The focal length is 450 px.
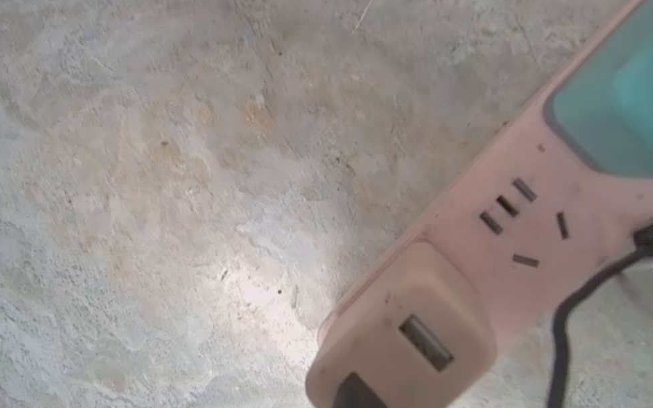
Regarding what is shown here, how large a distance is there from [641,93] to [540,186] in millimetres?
61

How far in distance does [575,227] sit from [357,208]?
72 mm

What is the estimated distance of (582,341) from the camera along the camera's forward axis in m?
0.159

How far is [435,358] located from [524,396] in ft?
0.303

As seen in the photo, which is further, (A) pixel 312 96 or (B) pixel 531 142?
(A) pixel 312 96

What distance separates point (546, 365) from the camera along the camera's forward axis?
16.2 centimetres

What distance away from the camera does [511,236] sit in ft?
0.470

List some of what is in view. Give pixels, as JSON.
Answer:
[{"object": "black cable", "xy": [563, 340]}]

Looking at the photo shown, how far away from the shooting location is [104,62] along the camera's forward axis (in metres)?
0.182

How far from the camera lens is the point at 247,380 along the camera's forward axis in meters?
0.184

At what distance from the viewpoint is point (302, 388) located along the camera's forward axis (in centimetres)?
18.0

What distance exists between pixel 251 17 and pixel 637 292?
16.3 centimetres

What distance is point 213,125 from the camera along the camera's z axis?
6.94 inches

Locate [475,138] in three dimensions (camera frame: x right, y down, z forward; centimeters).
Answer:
(5.2, -2.1, 15.9)

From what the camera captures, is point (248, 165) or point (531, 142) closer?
point (531, 142)

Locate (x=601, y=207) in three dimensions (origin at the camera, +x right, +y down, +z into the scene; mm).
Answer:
(84, 1, 139)

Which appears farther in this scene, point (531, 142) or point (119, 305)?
point (119, 305)

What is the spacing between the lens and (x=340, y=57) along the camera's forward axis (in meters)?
0.165
